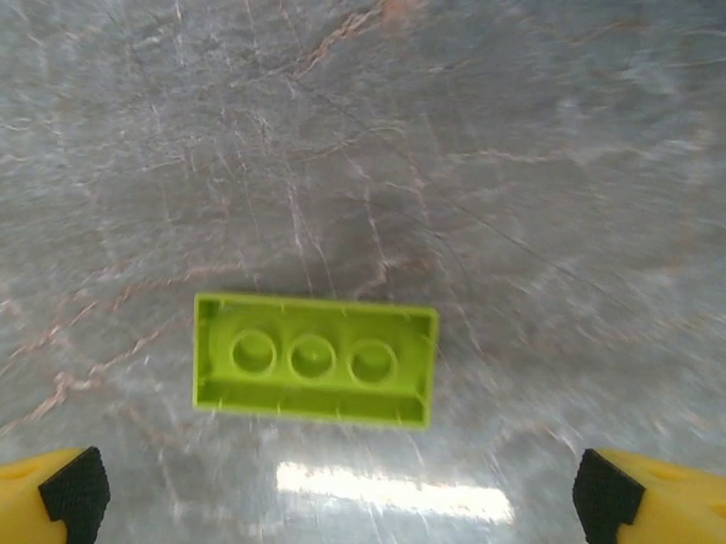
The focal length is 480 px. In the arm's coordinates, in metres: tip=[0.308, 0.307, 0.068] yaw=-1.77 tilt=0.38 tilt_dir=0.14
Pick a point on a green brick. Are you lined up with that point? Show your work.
Green brick: pixel (334, 361)
Going straight down, the gripper lands at: (357, 408)
Offset right in the image ≈ -0.006 m
Offset up in the image ≈ 0.012 m
Image right, in the arm's axes = (cos(yaw), sin(yaw)) = (cos(-1.77), sin(-1.77)) = (-0.198, -0.980)
Image up, in the arm's axes = (-sin(yaw), cos(yaw)) = (0.980, -0.198)
Move = offset right × image right + offset up × image up = -0.006 × (-0.198, -0.980) + 0.012 × (0.980, -0.198) = (0.013, 0.004) m
Target = tip + move = (0.308, 0.307) + (0.013, 0.004) = (0.321, 0.311) m
Length of the move = √(0.013² + 0.004²) = 0.014 m
Lined up (within 0.02 m)? 0.014 < 0.02, so yes
